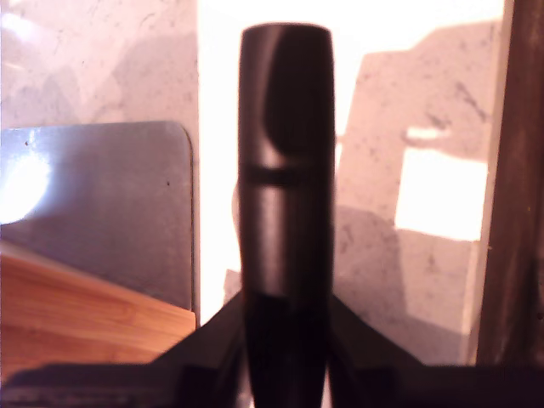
- Is the distance from the camera to the black rounded handle seen at [286, 170] smaller than the distance from the camera to the point at [430, 168]?
= yes
- distance from camera to the point at [368, 342] (m)? Number only.
= 0.086
- Estimate depth: the point at [185, 340]. [m] Number only.
= 0.088
- Based on this photo, what's the distance between the point at [235, 261] and the black rounded handle seen at [286, 170] (m)? Number only.
= 0.101
- For this image, is the point at [125, 295] less than 0.086m away from the camera?
= no
- So how far away from us is the point at [83, 309] in this picture (m)? Number only.
= 0.125
